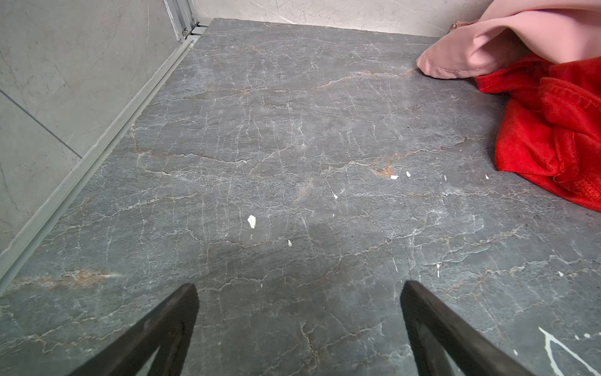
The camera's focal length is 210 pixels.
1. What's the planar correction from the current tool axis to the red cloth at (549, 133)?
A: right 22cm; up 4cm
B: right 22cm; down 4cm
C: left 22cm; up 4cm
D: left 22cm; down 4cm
A
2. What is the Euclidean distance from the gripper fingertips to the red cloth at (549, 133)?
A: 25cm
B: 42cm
A
